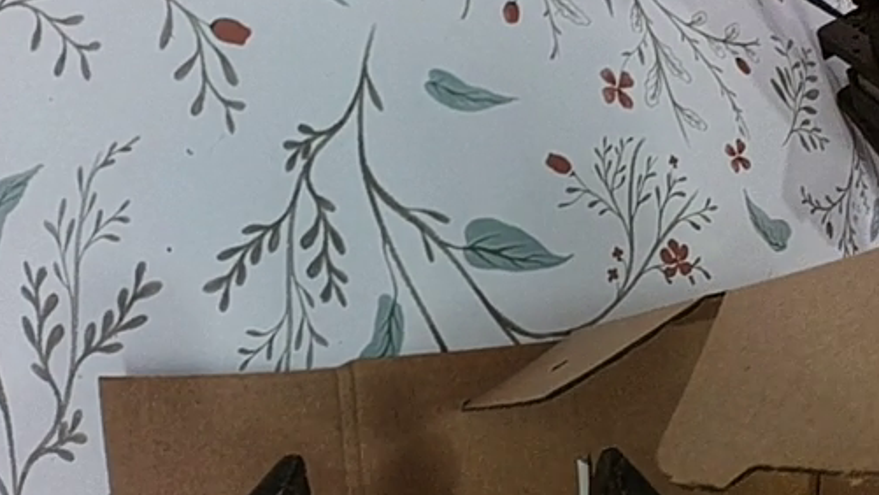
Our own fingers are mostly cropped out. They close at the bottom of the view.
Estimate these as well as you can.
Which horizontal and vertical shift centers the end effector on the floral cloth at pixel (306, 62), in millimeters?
left 38 mm and up 49 mm
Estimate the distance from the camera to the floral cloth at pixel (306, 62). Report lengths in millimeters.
157 mm
